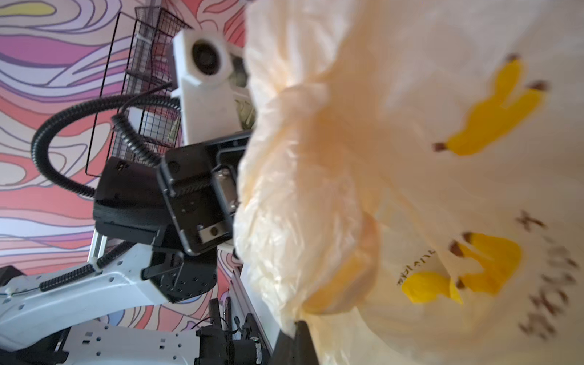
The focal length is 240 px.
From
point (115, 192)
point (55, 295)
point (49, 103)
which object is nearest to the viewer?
point (115, 192)

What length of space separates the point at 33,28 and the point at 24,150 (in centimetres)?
24.3

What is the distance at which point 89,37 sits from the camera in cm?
57.5

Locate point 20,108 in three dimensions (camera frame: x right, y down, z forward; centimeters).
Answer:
(-58.9, -14.9, 54.2)

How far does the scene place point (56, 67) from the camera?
0.56 meters

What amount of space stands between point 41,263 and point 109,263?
0.53 meters

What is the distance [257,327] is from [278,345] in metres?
0.54

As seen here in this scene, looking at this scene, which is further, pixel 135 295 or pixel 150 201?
pixel 135 295

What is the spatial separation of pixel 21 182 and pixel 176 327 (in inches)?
20.81

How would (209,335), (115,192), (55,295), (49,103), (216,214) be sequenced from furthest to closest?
1. (49,103)
2. (209,335)
3. (55,295)
4. (115,192)
5. (216,214)

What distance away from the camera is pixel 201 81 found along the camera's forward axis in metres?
0.18

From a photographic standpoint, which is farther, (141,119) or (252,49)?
(141,119)

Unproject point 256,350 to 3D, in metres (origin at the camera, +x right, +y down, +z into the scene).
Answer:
(-0.074, 0.330, 0.494)

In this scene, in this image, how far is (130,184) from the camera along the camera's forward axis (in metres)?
0.21

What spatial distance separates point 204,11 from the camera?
670 millimetres

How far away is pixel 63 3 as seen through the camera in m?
0.55

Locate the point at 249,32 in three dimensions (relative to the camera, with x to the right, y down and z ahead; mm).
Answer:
(-14, -47, 84)

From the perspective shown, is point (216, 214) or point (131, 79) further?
point (131, 79)

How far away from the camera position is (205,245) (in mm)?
172

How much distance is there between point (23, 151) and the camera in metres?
0.55

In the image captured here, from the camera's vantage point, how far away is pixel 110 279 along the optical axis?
0.854 ft

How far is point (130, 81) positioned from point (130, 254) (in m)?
0.48

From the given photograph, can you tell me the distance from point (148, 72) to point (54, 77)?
0.19 metres
